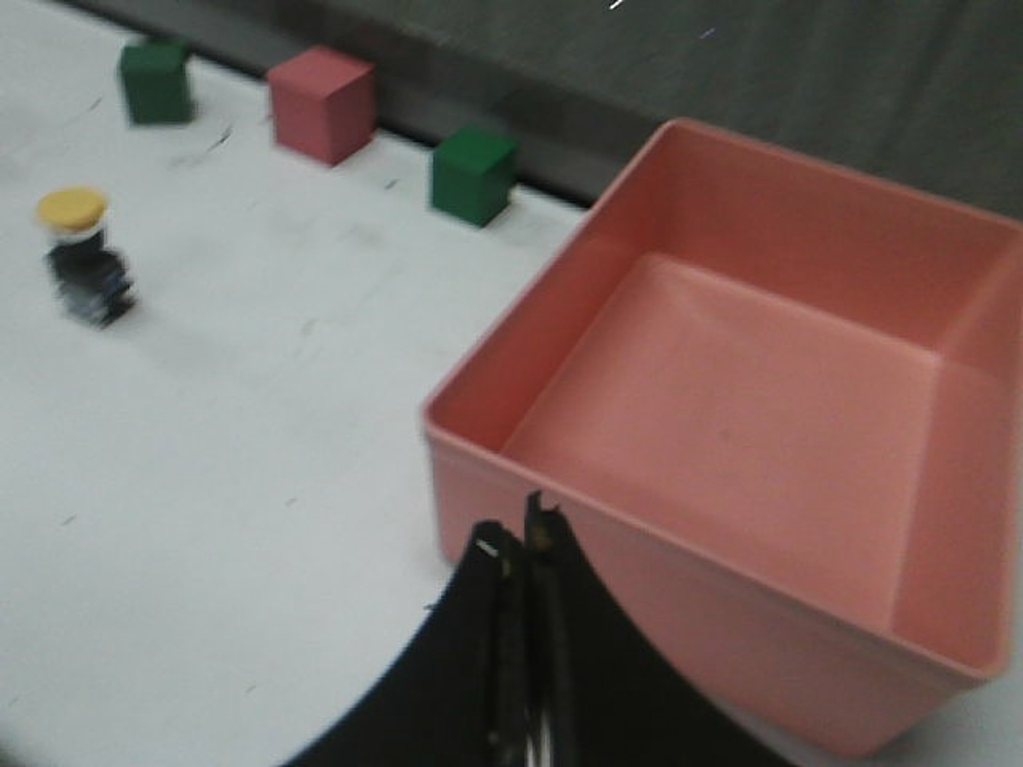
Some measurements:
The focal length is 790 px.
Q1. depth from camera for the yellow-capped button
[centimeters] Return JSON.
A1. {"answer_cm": 45.5}

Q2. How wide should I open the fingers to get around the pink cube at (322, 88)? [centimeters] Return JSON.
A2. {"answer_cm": 8.1}

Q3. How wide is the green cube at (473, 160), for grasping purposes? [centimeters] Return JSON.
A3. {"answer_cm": 6.4}

